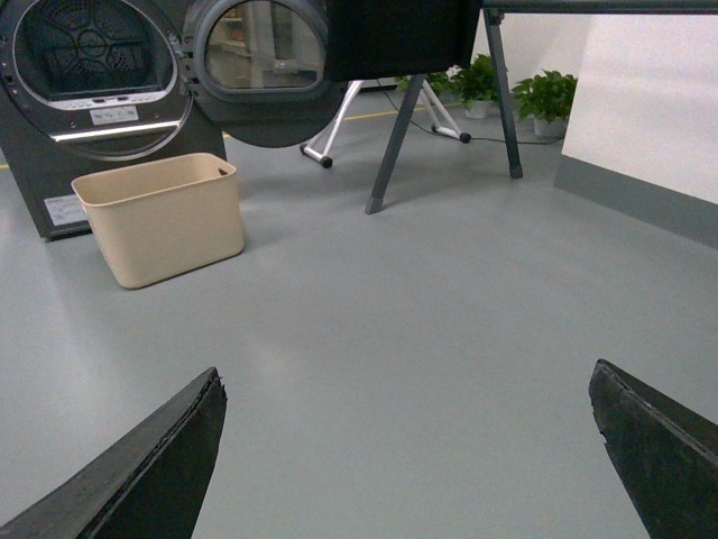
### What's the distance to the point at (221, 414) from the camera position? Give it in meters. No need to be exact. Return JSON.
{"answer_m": 0.10}

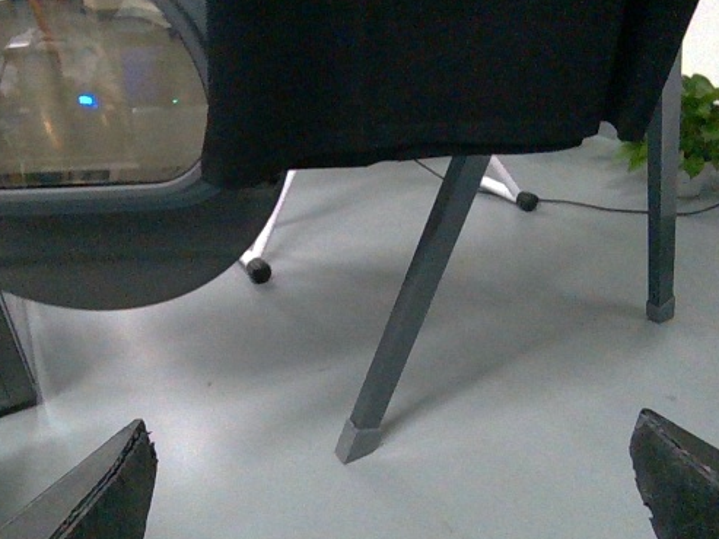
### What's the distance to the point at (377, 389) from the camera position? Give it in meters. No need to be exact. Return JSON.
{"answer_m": 0.75}

